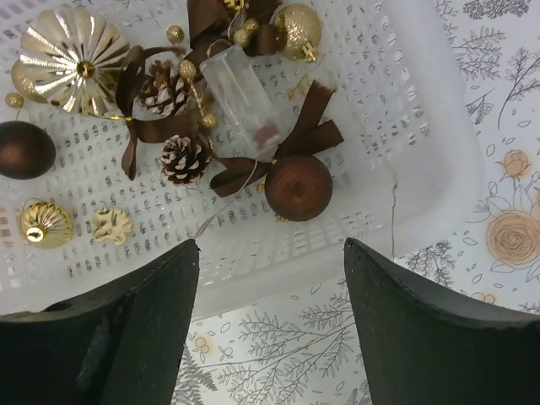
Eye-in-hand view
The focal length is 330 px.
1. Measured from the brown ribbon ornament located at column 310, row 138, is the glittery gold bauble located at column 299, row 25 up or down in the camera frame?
Up
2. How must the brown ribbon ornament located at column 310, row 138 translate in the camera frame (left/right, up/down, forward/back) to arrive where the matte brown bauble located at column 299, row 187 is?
Left: 1.0 centimetres, down: 3.8 centimetres and back: 2.6 centimetres
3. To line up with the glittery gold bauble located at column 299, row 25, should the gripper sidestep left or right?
Right
